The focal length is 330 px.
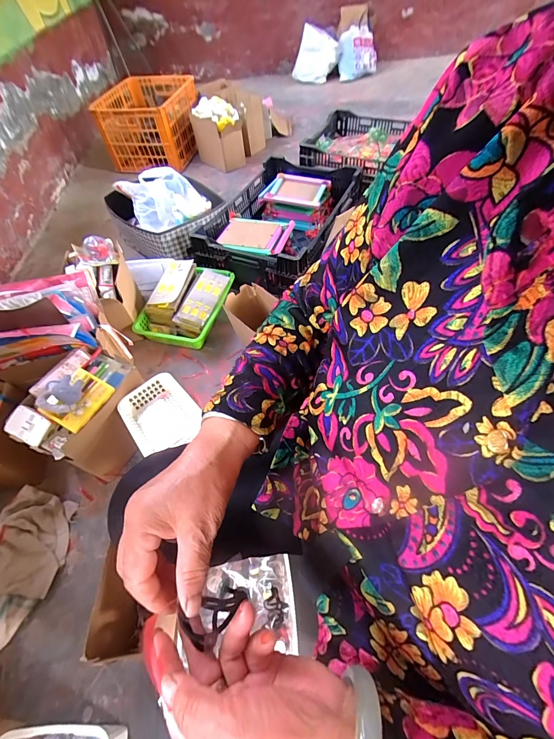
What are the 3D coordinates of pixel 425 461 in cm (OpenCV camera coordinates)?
(8.5, 5.3, 18.9)

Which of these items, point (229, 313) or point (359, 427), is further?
point (229, 313)

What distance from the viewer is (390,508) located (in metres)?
0.207

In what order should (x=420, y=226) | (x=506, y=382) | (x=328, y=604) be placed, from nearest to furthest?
1. (x=506, y=382)
2. (x=420, y=226)
3. (x=328, y=604)

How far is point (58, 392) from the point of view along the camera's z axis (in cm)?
63.3

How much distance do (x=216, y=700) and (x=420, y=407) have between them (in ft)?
0.657

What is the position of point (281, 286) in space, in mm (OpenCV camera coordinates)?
(14, -272, 1083)

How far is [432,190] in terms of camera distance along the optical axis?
18.9 centimetres

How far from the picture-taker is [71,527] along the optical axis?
0.767 metres

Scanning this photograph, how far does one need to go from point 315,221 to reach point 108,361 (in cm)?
98.8

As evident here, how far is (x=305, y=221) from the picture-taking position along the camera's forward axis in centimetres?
134.5

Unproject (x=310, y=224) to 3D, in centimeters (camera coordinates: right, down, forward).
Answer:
(13.7, -59.7, 135.3)

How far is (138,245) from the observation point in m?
1.371

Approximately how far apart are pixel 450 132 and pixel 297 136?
2.254 meters

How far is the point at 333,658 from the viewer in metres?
0.310

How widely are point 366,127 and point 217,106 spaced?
0.740 meters

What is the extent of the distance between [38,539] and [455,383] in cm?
91.8

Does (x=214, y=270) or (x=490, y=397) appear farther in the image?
(x=214, y=270)

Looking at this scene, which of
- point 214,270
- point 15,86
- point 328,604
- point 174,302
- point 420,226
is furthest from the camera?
point 15,86

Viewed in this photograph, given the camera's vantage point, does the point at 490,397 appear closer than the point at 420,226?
Yes

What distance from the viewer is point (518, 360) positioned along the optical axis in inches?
5.33

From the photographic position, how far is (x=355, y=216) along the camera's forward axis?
0.270 metres
